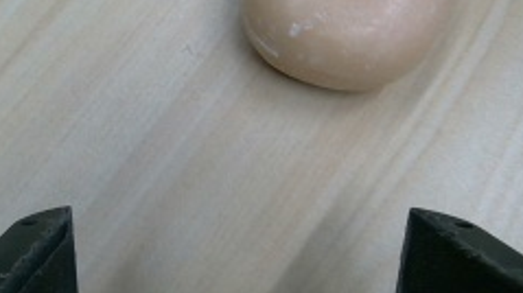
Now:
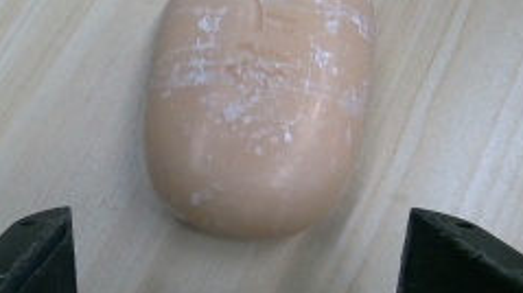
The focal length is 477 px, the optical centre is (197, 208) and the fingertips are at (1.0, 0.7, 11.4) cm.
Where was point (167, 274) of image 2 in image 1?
[244, 120]
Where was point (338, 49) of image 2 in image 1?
out of view
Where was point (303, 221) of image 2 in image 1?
[395, 64]
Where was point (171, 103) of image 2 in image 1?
out of view
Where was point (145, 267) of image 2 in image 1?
[224, 110]
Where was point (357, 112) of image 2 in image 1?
out of view
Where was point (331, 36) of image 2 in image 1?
out of view
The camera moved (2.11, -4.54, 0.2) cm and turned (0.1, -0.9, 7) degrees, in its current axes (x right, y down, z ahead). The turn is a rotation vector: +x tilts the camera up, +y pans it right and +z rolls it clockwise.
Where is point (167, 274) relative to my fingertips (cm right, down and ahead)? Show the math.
In image 1: (244, 120)
Lens distortion: small
Without the rotation = (244, 120) rotated by (-0.1, 0.9, -7) degrees = (240, 115)
Disparity in y = 115 − 274 = -159 px
Pixels from centre = 115 − 208 = -93 px
Depth = (focal length × move down − pixels from centre × move ahead) / disparity = (477 × (-4.54) − (-93) × 0.2) / (-159) = (-2165.58 − (-18.6)) / (-159) = -2146.98 / (-159) = 13.5 cm
Right of the camera = (x − centre x) × depth / focal length = (167 − 197) × 13.5 / 477 = -0.8 cm
Down from the camera = (y − centre y) × depth / focal length = (274 − 208) × 13.5 / 477 = 1.9 cm
Offset = (right, down, depth) − fingertips = (-0.8, 1.9, 13.5) − (1.0, 0.7, 11.4) = (-1.8, 1.2, 2.1) cm
Between the fingers? no
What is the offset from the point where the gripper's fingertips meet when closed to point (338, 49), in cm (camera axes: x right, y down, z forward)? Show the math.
In image 1: out of view, so can't triangulate
Estimated depth ≈ 12.0 cm
Right of the camera = (x − centre x) × depth / focal length = (338 − 197) × 12.0 / 477 = 3.5 cm
Down from the camera = (y − centre y) × depth / focal length = (49 − 208) × 12.0 / 477 = -4.0 cm
Offset = (right, down, depth) − fingertips = (3.5, -4.0, 12.0) − (1.0, 0.7, 11.4) = (2.5, -4.7, 0.6) cm
Between the fingers? no
